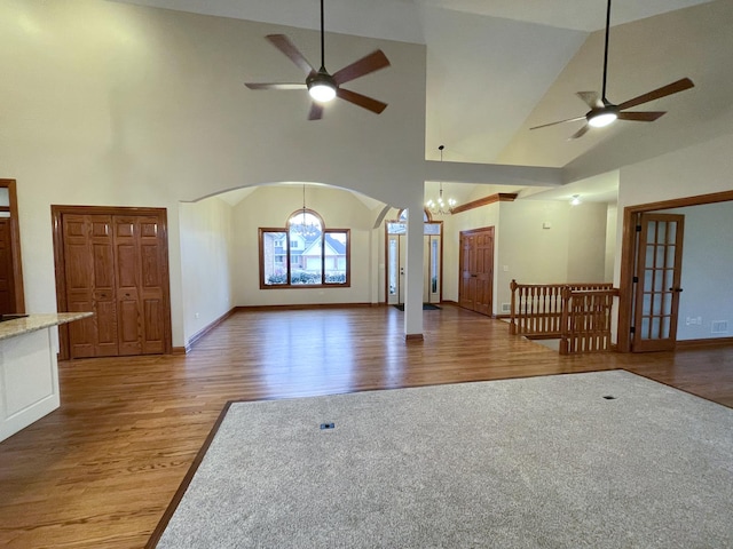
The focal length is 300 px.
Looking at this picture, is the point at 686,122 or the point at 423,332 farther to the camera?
the point at 423,332

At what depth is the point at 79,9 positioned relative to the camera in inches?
154

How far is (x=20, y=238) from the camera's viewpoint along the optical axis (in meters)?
4.03

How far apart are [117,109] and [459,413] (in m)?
5.66

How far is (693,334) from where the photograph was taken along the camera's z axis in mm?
5012

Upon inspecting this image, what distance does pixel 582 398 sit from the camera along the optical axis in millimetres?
3094

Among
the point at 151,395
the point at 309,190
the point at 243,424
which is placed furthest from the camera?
the point at 309,190

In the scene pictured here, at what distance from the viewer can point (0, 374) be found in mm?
2412

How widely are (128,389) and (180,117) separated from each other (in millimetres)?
3595

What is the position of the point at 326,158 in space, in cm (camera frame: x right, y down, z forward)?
(-60, -177, 464)

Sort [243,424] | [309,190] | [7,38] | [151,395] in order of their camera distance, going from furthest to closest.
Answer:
[309,190], [7,38], [151,395], [243,424]

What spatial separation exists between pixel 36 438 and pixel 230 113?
417 centimetres

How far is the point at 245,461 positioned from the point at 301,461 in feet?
1.29

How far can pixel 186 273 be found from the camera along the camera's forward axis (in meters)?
4.67

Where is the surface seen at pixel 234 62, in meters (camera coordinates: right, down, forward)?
(-1.88, -3.01, 4.32)

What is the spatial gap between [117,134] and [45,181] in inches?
43.8

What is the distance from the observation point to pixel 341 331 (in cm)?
590

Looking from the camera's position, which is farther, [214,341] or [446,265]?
[446,265]

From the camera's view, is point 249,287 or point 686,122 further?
point 249,287

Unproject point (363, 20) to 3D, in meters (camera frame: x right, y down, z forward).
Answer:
(-0.04, -3.65, 4.36)

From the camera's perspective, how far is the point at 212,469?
6.78 feet

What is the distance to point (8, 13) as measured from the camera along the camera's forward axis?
3.76 m

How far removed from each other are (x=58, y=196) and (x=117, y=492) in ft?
13.7
